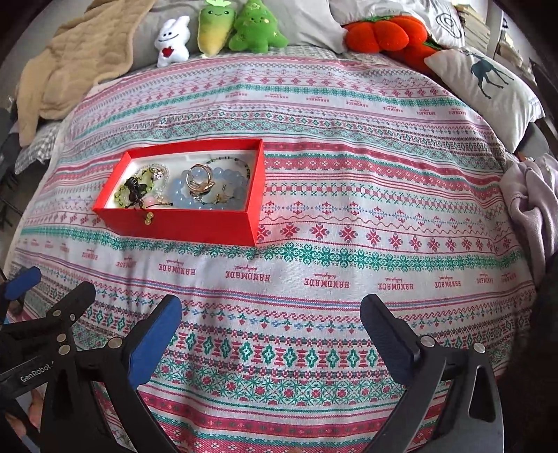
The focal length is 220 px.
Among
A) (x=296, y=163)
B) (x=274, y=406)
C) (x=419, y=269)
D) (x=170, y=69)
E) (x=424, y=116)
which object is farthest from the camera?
(x=170, y=69)

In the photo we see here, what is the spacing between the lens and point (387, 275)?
18.5 cm

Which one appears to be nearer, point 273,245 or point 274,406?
point 274,406

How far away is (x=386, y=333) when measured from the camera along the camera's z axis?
2.90 inches

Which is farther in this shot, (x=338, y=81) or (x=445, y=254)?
(x=338, y=81)

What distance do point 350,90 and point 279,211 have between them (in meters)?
0.292

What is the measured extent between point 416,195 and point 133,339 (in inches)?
11.76

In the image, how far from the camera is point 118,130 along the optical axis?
293mm

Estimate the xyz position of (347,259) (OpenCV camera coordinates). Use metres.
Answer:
(0.069, 0.022, 0.191)

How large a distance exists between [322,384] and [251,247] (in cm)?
14.0

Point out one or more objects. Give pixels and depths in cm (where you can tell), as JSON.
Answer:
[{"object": "pale blue bead bracelet", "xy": [209, 194]}, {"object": "rumpled beige blanket", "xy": [70, 59]}, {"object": "white cotton cover", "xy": [348, 194], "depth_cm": 22.1}, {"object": "orange plush pumpkin", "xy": [378, 33]}]

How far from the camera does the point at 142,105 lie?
0.345 meters

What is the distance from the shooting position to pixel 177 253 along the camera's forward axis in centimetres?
19.9

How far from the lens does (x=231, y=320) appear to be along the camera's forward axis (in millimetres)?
171

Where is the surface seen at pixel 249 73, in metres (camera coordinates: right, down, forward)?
(-0.047, -0.316, 0.331)

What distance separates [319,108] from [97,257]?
1.306 ft

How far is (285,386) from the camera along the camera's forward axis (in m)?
0.138

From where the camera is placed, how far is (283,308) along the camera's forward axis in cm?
17.6
